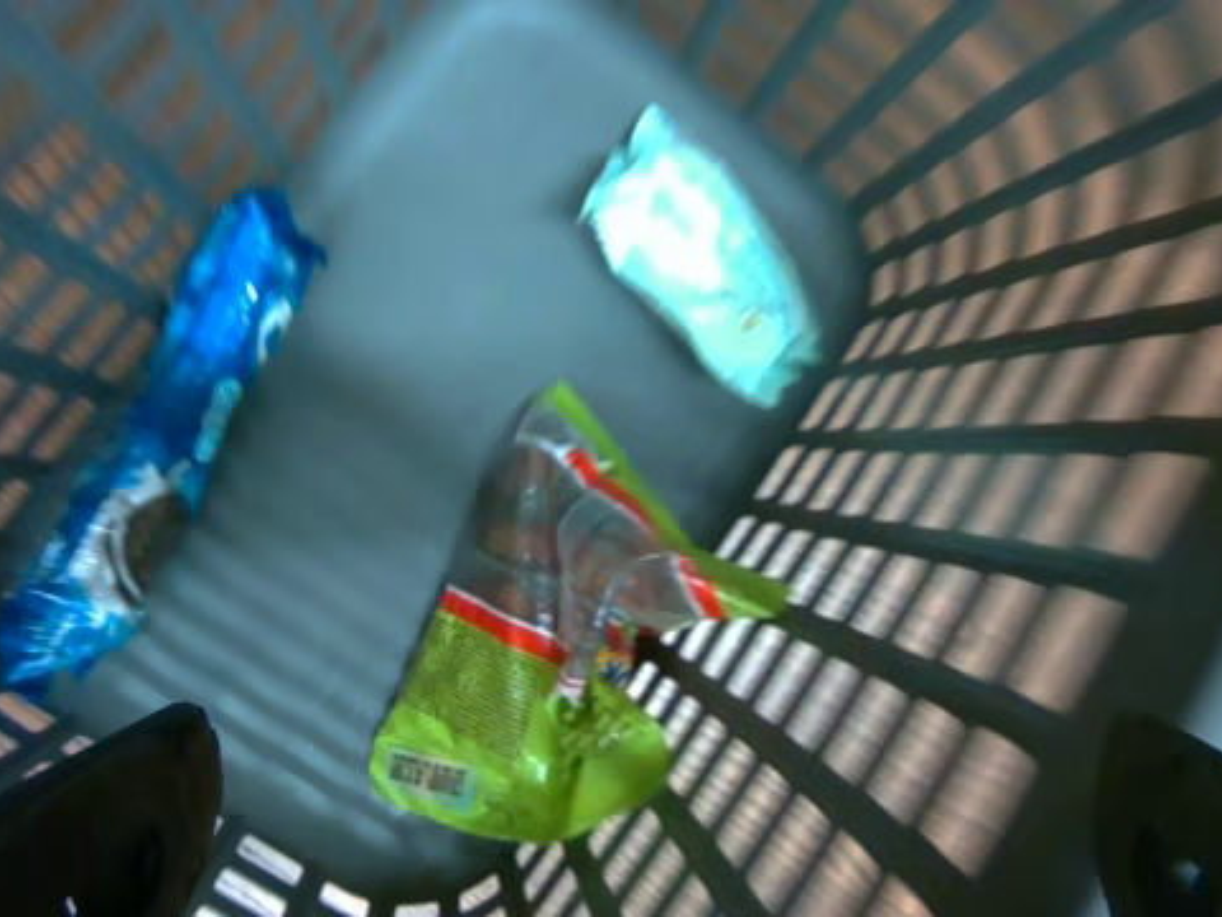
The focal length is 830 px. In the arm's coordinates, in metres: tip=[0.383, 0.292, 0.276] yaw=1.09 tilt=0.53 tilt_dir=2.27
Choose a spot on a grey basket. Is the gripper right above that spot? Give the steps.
Grey basket: pixel (1139, 177)
Spot straight below the gripper: (507, 564)
Gap right in the image ≈ 0.183 m
Gap up in the image ≈ 0.128 m
Image right, in the arm's axes = (cos(yaw), sin(yaw)) = (cos(1.09), sin(1.09)) = (0.462, 0.887)
Image up, in the arm's axes = (-sin(yaw), cos(yaw)) = (-0.887, 0.462)
Move = gap right × image right + gap up × image up = 0.183 × (0.462, 0.887) + 0.128 × (-0.887, 0.462) = (-0.029, 0.221) m
Goal = tip + move = (0.383, 0.292) + (-0.029, 0.221) = (0.354, 0.513) m
Distance to move = √((-0.029)² + 0.221²) = 0.223 m
Lined up (within 0.02 m)? 0.223 ≥ 0.02, so no
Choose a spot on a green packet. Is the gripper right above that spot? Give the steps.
Green packet: pixel (523, 752)
Spot straight below the gripper: (507, 564)
Gap right in the image ≈ 0.005 m
Gap up in the image ≈ -0.066 m
Image right, in the arm's axes = (cos(yaw), sin(yaw)) = (cos(1.09), sin(1.09)) = (0.462, 0.887)
Image up, in the arm's axes = (-sin(yaw), cos(yaw)) = (-0.887, 0.462)
Move = gap right × image right + gap up × image up = 0.005 × (0.462, 0.887) + (-0.066) × (-0.887, 0.462) = (0.061, -0.026) m
Goal = tip + move = (0.383, 0.292) + (0.061, -0.026) = (0.444, 0.266) m
Distance to move = √(0.061² + (-0.026)²) = 0.066 m
Lined up (within 0.02 m)? 0.066 ≥ 0.02, so no
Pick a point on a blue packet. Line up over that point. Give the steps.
Blue packet: pixel (75, 610)
Spot straight below the gripper: (507, 564)
Gap right in the image ≈ -0.144 m
Gap up in the image ≈ -0.013 m
Image right, in the arm's axes = (cos(yaw), sin(yaw)) = (cos(1.09), sin(1.09)) = (0.462, 0.887)
Image up, in the arm's axes = (-sin(yaw), cos(yaw)) = (-0.887, 0.462)
Move = gap right × image right + gap up × image up = -0.144 × (0.462, 0.887) + (-0.013) × (-0.887, 0.462) = (-0.055, -0.134) m
Goal = tip + move = (0.383, 0.292) + (-0.055, -0.134) = (0.328, 0.158) m
Distance to move = √((-0.055)² + (-0.134)²) = 0.145 m
Lined up before the move (within 0.02 m)? 0.145 ≥ 0.02, so no
